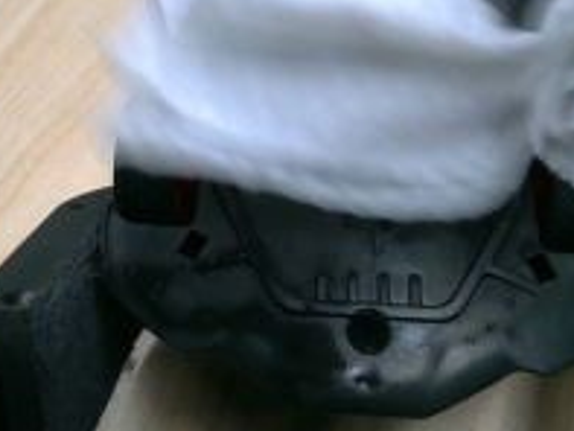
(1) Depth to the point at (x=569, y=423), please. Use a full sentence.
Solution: The z-distance from the camera to the point at (x=569, y=423) is 9.9 centimeters.
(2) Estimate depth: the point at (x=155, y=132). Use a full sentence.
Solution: The camera depth at the point at (x=155, y=132) is 6.7 centimeters.
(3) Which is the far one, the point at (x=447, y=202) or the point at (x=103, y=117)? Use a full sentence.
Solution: Seen from the camera, of the point at (x=447, y=202) and the point at (x=103, y=117) the further one is the point at (x=103, y=117).
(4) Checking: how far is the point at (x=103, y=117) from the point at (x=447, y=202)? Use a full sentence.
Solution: Measured in 3D, the distance from the point at (x=103, y=117) to the point at (x=447, y=202) is 9.0 centimeters.
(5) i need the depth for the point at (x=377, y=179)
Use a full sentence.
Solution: The point at (x=377, y=179) sits 6.7 centimeters from the camera.
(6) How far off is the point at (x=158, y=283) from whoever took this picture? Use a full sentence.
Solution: Relative to the camera, the point at (x=158, y=283) sits at a depth of 7.3 centimeters.
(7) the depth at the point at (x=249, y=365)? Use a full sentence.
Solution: Judging by eye, the point at (x=249, y=365) is 7.0 centimeters from the camera.
